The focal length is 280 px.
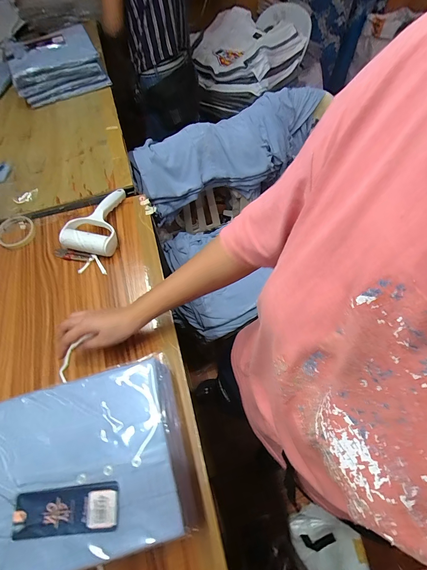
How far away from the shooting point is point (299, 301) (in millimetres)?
231

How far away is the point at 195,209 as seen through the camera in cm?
114.1

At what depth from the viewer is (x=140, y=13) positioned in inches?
36.88

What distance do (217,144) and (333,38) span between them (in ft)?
6.100

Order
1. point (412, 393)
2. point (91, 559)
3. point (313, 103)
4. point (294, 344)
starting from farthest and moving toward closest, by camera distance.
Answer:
point (313, 103)
point (91, 559)
point (294, 344)
point (412, 393)

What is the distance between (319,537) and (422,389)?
1.209 m

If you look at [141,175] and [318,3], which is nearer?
[141,175]

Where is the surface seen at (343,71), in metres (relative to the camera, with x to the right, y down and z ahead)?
(1.012, -1.660, 2.185)

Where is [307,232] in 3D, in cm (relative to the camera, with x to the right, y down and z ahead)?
(8.0, -4.4, 23.6)

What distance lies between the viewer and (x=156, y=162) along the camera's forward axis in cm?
87.6

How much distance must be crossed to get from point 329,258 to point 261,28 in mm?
1900

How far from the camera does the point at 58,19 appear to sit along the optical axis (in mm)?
1204

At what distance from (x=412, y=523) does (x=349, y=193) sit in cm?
20.7

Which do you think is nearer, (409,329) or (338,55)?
(409,329)

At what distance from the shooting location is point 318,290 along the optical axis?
0.720 feet

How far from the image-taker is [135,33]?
3.185 feet

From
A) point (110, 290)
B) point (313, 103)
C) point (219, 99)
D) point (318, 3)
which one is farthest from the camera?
point (318, 3)

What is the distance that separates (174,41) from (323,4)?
4.910 feet

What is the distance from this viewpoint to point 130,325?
0.433 meters

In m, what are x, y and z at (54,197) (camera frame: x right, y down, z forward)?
(-0.397, -0.218, 0.698)

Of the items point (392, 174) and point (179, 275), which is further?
point (179, 275)

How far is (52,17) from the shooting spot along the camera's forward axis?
118.6 centimetres
